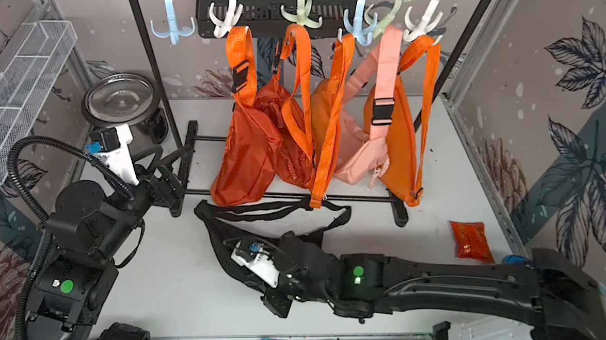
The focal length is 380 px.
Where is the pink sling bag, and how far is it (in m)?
(364, 159), 0.857 m
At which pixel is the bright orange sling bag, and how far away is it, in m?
(406, 140), 0.895 m
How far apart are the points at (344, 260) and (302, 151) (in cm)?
28.4
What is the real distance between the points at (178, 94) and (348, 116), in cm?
57.0
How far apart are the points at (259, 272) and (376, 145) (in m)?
0.39
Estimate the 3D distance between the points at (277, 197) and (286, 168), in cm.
8.1
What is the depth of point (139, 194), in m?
0.55
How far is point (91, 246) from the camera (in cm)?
46.8
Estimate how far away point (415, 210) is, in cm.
97.0
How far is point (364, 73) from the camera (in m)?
0.87
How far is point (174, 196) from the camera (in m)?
0.58
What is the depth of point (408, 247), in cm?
90.4
